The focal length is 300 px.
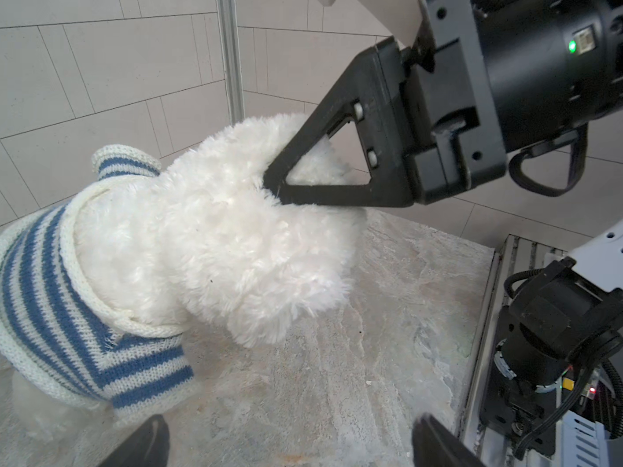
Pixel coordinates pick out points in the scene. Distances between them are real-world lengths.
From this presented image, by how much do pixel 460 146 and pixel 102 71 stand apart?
68.4 centimetres

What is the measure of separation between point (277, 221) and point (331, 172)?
0.130ft

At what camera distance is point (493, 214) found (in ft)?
2.15

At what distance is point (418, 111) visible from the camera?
0.13 metres

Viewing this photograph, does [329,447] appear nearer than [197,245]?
No

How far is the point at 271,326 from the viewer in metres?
0.15

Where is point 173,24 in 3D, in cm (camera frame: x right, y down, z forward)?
(-29.9, -41.6, 64.9)

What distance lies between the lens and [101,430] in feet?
1.00

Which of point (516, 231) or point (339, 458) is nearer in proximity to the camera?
point (339, 458)

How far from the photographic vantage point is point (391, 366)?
1.305 feet

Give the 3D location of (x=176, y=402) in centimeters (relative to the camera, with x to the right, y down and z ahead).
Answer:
(-8.3, 9.6, 16.6)

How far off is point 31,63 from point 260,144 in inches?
22.24

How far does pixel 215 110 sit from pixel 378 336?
689 mm

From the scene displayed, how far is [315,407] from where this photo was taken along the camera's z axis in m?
0.35

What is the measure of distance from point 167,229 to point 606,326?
398 mm

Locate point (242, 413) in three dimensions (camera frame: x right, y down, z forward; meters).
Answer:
(-0.084, 0.204, 0.336)

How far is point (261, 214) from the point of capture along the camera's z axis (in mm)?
160

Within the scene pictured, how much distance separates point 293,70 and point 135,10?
33.6 cm

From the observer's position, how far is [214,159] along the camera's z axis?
0.532 feet

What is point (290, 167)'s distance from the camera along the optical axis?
0.17 m

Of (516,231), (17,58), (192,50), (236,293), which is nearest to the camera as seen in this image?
(236,293)

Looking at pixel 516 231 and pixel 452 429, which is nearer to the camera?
pixel 452 429

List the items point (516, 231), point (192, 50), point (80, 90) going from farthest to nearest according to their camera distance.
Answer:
point (192, 50) → point (516, 231) → point (80, 90)
